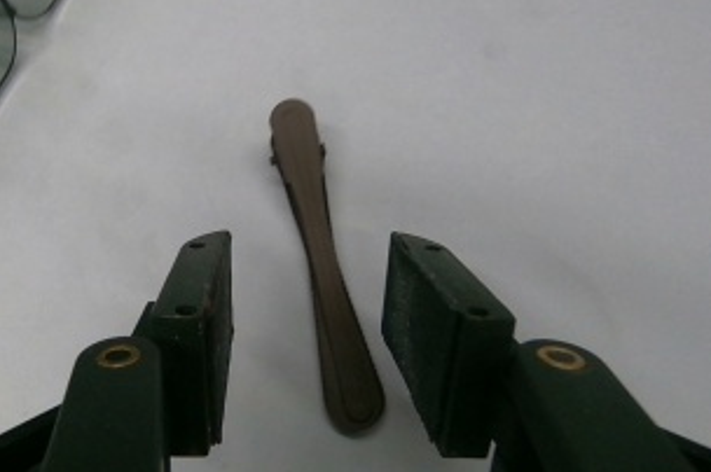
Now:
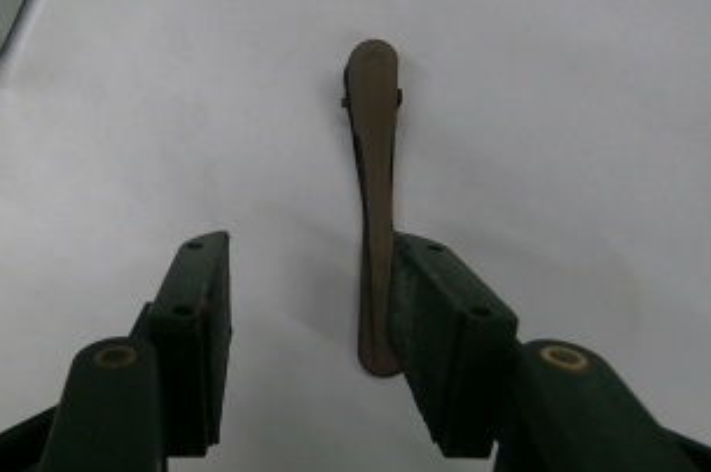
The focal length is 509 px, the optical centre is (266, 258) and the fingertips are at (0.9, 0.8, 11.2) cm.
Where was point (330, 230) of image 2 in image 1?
[276, 281]
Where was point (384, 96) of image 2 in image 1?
[308, 147]
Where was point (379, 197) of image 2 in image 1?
[320, 234]
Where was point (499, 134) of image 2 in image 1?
[423, 173]
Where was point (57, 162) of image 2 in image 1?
out of view
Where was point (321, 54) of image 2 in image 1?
[248, 131]
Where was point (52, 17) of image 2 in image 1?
[1, 131]
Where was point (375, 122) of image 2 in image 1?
[303, 168]
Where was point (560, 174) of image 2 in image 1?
[489, 199]
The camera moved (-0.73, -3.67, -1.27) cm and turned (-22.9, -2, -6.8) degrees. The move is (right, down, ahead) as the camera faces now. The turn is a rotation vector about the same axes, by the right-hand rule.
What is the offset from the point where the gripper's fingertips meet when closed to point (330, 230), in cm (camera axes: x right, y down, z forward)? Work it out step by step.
Match in image 1: (276, 281)
Lens distortion: small
Without the rotation = (276, 281) rotated by (22.9, 2, 6.8) degrees = (305, 72)
Disparity in y = 72 - 230 = -158 px
Pixels from centre = 72 - 258 = -186 px
Depth = (focal length · move down - pixels from centre · move ahead) / disparity = (509 · (-3.67) - (-186) · (-1.27)) / (-158) = (-1868.03 - 236.22) / (-158) = -2104.25 / (-158) = 13.3 cm
Right of the camera = (x - centre x) · depth / focal length = (330 - 266) · 13.3 / 509 = 1.7 cm
Down from the camera = (y - centre y) · depth / focal length = (230 - 258) · 13.3 / 509 = -0.7 cm
From the fingertips = (right, down, depth) - fingertips = (1.7, -0.7, 13.3) - (0.9, 0.8, 11.2) = (0.8, -1.5, 2.1) cm
If I closed now, would that point be between the fingertips? no
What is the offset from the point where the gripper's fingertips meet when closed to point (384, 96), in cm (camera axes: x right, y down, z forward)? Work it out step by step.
Match in image 1: (308, 147)
Lens distortion: small
Without the rotation = (308, 147) rotated by (22.9, 2, 6.8) degrees = (365, -93)
Disparity in y = -93 - 96 = -189 px
Pixels from centre = -93 - 258 = -351 px
Depth = (focal length · move down - pixels from centre · move ahead) / disparity = (509 · (-3.67) - (-351) · (-1.27)) / (-189) = (-1868.03 - 445.77) / (-189) = -2313.8 / (-189) = 12.2 cm
Right of the camera = (x - centre x) · depth / focal length = (384 - 266) · 12.2 / 509 = 2.8 cm
Down from the camera = (y - centre y) · depth / focal length = (96 - 258) · 12.2 / 509 = -3.9 cm
From the fingertips = (right, down, depth) - fingertips = (2.8, -3.9, 12.2) - (0.9, 0.8, 11.2) = (1.9, -4.7, 1.0) cm
If I closed now, would that point be between the fingertips? no
